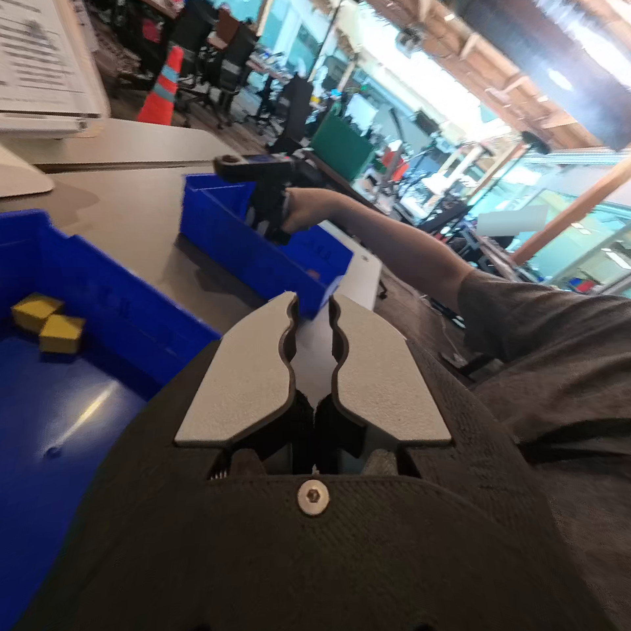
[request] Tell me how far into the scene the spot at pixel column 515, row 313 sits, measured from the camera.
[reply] 41.0 centimeters or so.
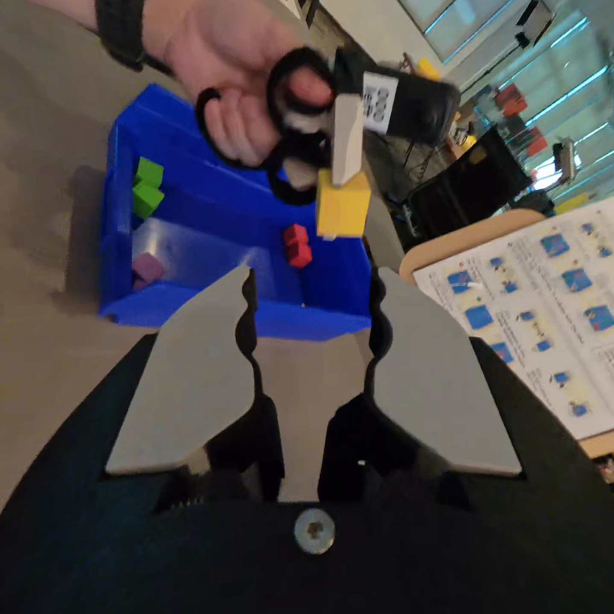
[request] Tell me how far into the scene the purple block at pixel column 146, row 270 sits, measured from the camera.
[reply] 31.6 centimeters or so.
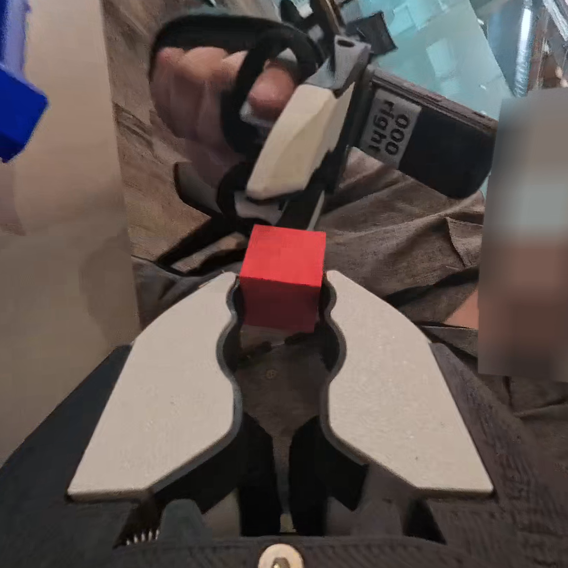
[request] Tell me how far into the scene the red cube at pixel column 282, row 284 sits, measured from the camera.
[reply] 11.5 centimeters or so.
